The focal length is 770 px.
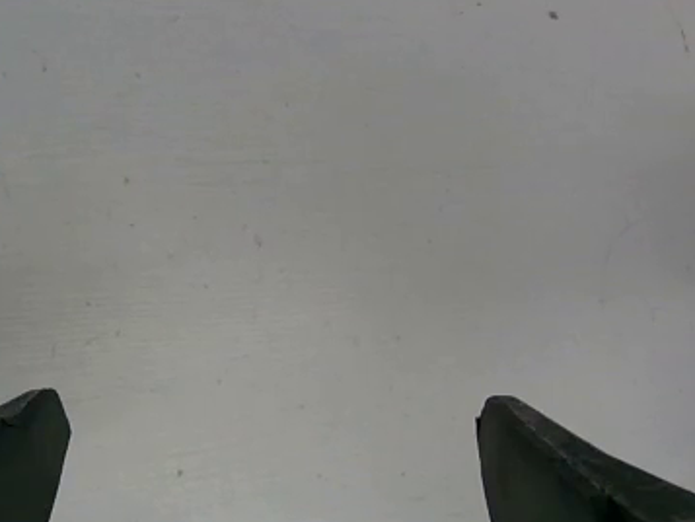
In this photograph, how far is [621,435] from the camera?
17.68 inches

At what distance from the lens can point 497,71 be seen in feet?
1.536

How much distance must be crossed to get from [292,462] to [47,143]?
18.7 centimetres

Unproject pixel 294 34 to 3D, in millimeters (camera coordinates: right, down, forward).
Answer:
(-28, -119, 414)

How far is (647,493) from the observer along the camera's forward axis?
95mm

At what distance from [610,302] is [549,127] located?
0.365 ft

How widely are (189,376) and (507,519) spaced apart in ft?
0.786

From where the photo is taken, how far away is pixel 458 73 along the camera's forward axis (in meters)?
0.455

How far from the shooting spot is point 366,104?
0.423m

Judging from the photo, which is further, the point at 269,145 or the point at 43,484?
the point at 269,145

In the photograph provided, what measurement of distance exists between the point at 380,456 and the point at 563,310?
0.146 metres

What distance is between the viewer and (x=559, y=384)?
0.438m

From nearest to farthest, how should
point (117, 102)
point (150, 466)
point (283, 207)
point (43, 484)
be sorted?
1. point (43, 484)
2. point (150, 466)
3. point (117, 102)
4. point (283, 207)

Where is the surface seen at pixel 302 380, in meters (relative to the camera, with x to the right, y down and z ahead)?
(-0.022, 0.059, 0.371)

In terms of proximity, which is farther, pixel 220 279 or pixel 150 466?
pixel 220 279

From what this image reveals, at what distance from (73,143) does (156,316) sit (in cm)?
8.9

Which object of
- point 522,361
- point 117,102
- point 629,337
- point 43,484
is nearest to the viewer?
point 43,484

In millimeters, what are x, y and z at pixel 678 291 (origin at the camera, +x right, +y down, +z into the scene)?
(208, 20, 494)

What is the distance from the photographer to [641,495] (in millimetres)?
94

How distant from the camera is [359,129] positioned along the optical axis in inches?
16.42

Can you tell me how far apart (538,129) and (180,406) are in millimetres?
272

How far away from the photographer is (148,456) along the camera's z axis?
331 mm
